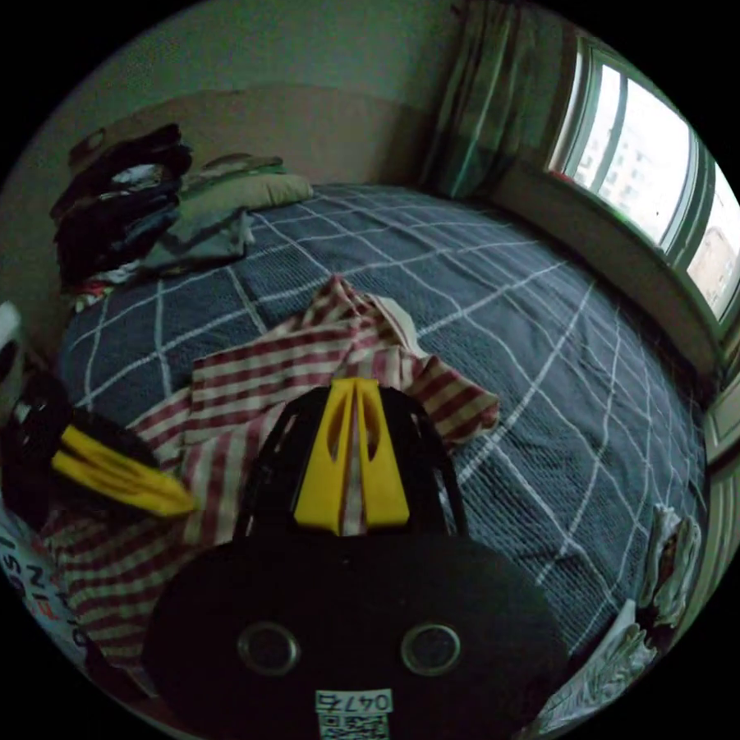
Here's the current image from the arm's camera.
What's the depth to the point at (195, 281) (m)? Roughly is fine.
0.36 metres

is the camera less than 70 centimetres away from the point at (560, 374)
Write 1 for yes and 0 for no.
1

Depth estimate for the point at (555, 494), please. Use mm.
224 millimetres

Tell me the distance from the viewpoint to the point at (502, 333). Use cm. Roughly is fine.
39 centimetres

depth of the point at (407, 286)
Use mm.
419 millimetres

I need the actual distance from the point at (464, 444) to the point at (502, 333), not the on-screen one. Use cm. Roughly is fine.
25 centimetres

